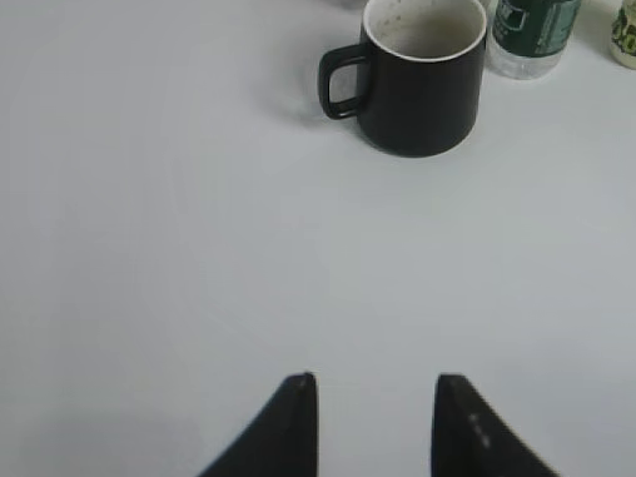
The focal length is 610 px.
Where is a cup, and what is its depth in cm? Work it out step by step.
Location: (394, 90)
Endpoints: (326, 54), (481, 76)
Size in the image = √((481 - 326)² + (76 - 54)²) = 157 px
Real size ≈ 10.4 cm
Depth = focal length · real size / size in the image = 610 · 10.4 / 157 = 40.4 cm
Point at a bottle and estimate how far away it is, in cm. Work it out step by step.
Location: (537, 6)
Endpoints: (494, 11), (570, 32)
Size in the image = √((570 - 494)² + (32 - 11)²) = 79 px
Real size ≈ 5.7 cm
Depth = focal length · real size / size in the image = 610 · 5.7 / 79 = 44.0 cm
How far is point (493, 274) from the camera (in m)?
0.39
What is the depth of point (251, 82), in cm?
48.8
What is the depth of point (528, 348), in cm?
36.7
